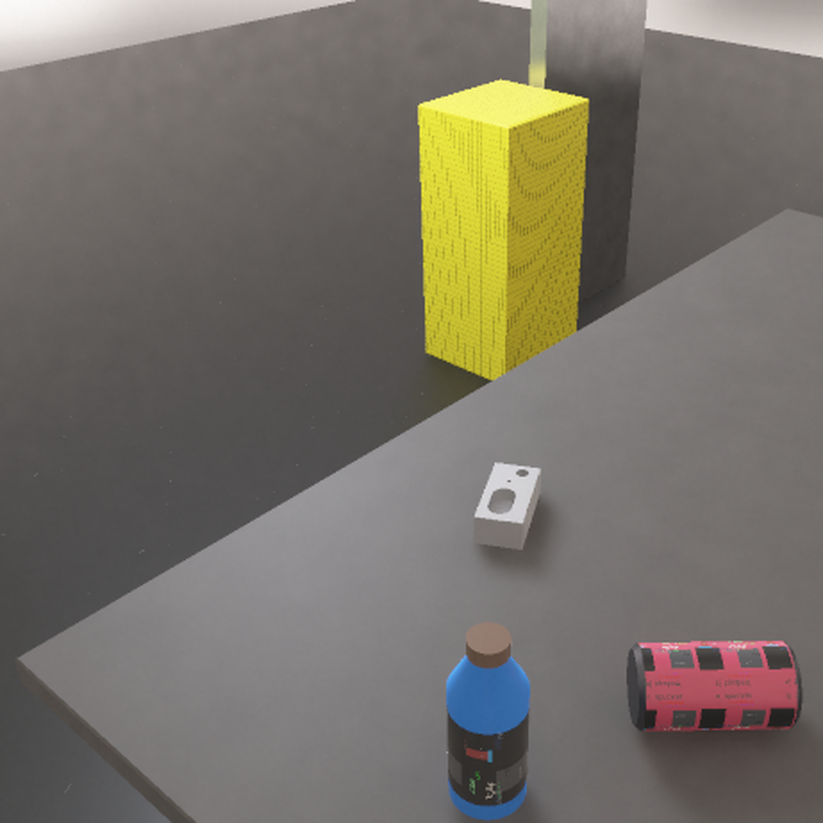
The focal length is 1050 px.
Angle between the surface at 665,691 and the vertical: 40 degrees
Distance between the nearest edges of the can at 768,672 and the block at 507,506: 19 centimeters
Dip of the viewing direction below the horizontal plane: 31 degrees
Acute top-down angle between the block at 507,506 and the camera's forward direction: 17 degrees
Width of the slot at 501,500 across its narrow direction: 2 centimeters
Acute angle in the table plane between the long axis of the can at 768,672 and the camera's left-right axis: 2 degrees
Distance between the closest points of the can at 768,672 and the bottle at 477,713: 9 centimeters
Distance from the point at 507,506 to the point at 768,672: 33 centimeters
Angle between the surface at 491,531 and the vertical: 0 degrees
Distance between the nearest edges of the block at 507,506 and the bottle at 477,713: 25 centimeters
